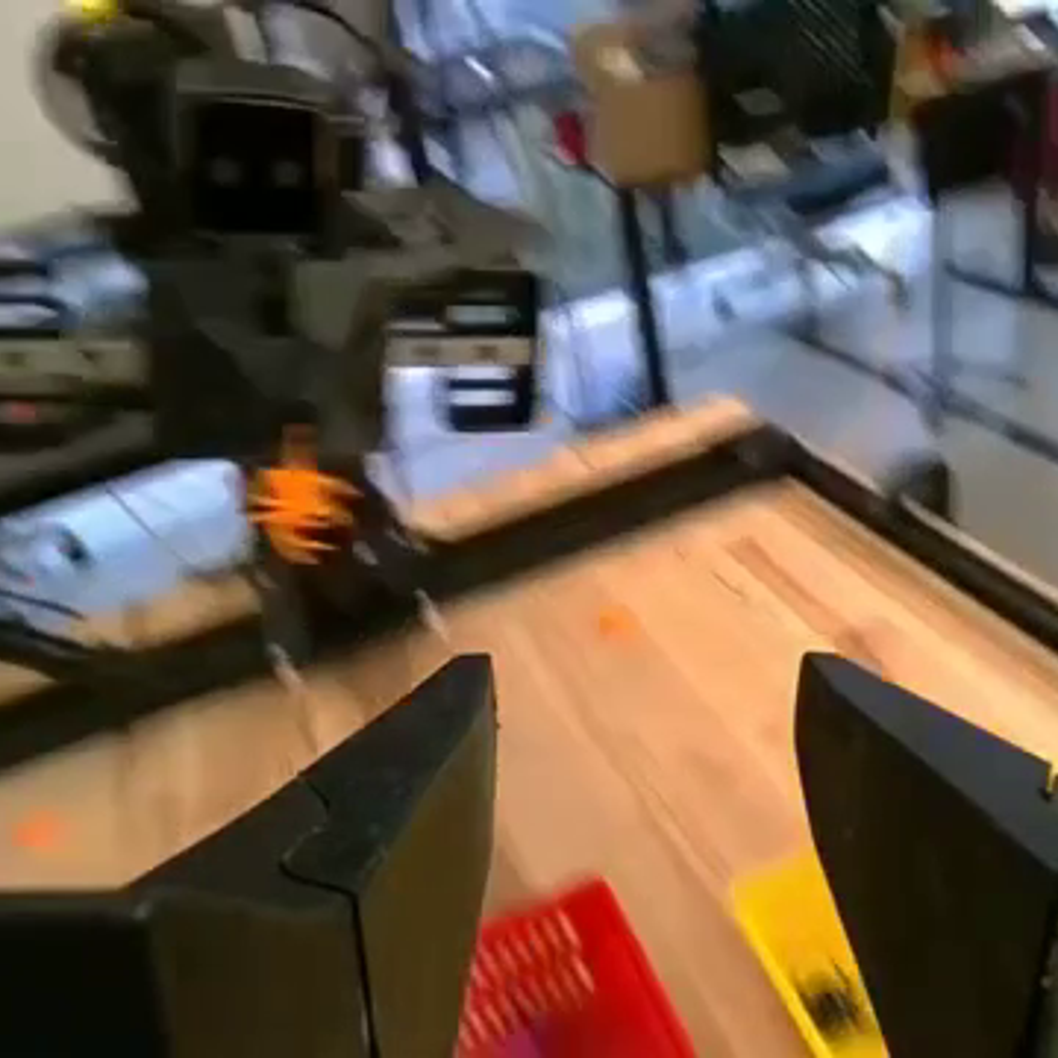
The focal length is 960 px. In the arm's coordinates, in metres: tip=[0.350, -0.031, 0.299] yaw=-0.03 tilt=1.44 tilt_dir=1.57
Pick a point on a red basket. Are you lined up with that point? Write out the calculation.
Red basket: pixel (568, 997)
Where the gripper would land, going straight down: below the picture
Error right in the picture ≈ -0.073 m
Error up in the picture ≈ 0.177 m
Picture right, in the arm's axes = (cos(yaw), sin(yaw)) = (cos(-0.03), sin(-0.03)) = (1.000, -0.030)
Picture up, in the arm's axes = (-sin(yaw), cos(yaw)) = (0.030, 1.000)
Move = error right * picture right + error up * picture up = -0.073 * (1.000, -0.030) + 0.177 * (0.030, 1.000) = (-0.068, 0.179) m
New position = tip + move = (0.350, -0.031) + (-0.068, 0.179) = (0.282, 0.148) m
Distance to move = sqrt((-0.068)^2 + 0.179^2) = 0.191 m
Lined up (within 0.02 m)? 0.191 >= 0.02, so no
